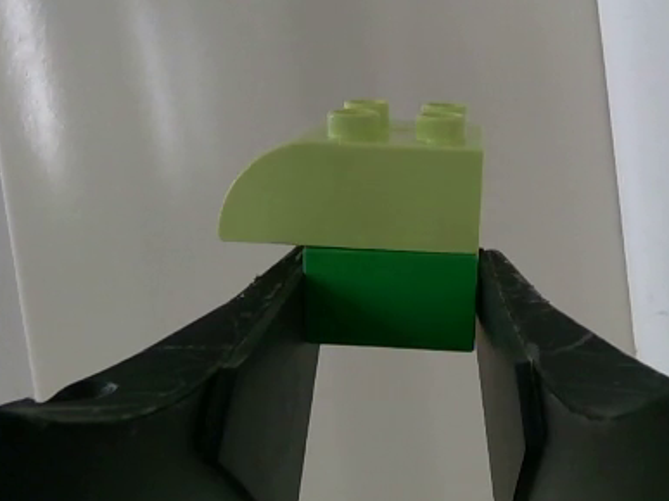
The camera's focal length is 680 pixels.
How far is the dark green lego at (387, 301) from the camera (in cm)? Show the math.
Physical size ≈ 1.8 cm
Opposite edges: (386, 346), (390, 251)
Size in the image = √((390 - 386)² + (346 - 251)²) = 95 px
Depth = focal length × physical size / size in the image = 680 × 1.8 / 95 = 12.9 cm
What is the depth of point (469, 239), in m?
0.120
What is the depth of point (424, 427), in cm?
60.5
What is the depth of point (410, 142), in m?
0.123
